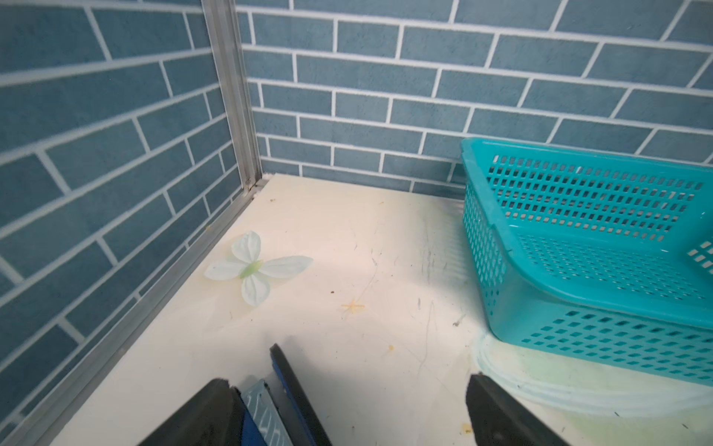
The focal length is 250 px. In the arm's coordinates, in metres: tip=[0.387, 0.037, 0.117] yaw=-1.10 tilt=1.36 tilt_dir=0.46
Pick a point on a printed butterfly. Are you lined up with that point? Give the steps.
Printed butterfly: pixel (254, 269)
Going straight down, the gripper lands: below the picture
Offset right in the picture ~ -0.100 m
Offset up in the picture ~ 0.161 m
Picture right, in the arm's axes = (cos(yaw), sin(yaw)) = (cos(-1.10), sin(-1.10)) = (0.454, -0.891)
Picture up, in the arm's axes = (-sin(yaw), cos(yaw)) = (0.891, 0.454)
Move = offset right * picture right + offset up * picture up = -0.100 * (0.454, -0.891) + 0.161 * (0.891, 0.454) = (0.098, 0.162) m
Target = tip + move = (0.387, 0.037) + (0.098, 0.162) = (0.485, 0.199) m
Length of the move = sqrt(0.098**2 + 0.162**2) = 0.189 m
Lined up (within 0.02 m)? 0.189 >= 0.02, so no
